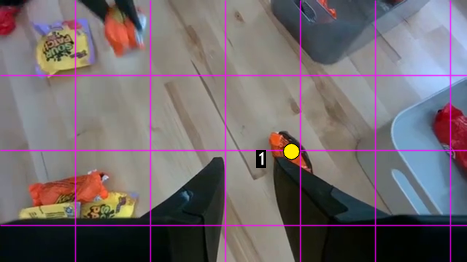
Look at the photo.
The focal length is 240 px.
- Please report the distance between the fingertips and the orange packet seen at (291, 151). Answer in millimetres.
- 152 millimeters
